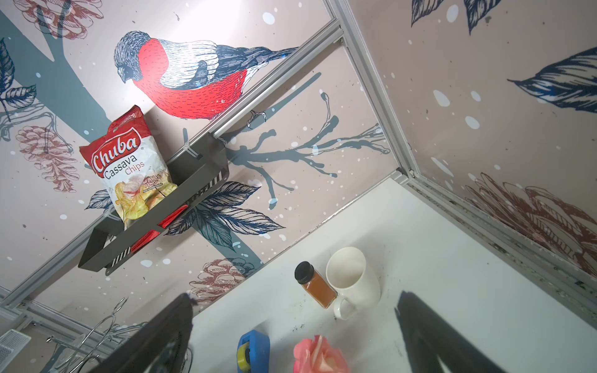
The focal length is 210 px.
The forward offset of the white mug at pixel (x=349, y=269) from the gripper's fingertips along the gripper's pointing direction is 25 centimetres.
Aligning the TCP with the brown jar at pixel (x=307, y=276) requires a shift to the right.
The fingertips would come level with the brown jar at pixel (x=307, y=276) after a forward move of 24 centimetres.
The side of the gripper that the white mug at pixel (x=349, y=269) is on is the right.
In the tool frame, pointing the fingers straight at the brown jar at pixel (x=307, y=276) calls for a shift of 2 centimetres right and 26 centimetres down.
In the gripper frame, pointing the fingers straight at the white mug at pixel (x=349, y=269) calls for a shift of 11 centimetres right and 26 centimetres down.
